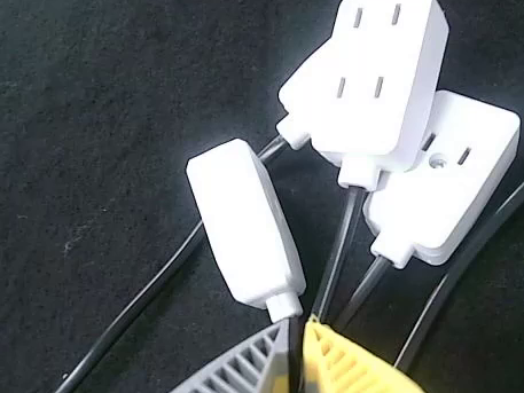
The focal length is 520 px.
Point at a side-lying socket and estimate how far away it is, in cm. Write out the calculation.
Location: (244, 229)
Endpoints: (215, 147), (272, 298)
Size in the image = √((272 - 215)² + (298 - 147)²) = 161 px
Real size ≈ 5.2 cm
Distance = focal length · real size / size in the image = 520 · 5.2 / 161 = 16.8 cm
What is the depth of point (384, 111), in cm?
14.7
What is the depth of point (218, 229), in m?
0.159
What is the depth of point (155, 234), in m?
0.198
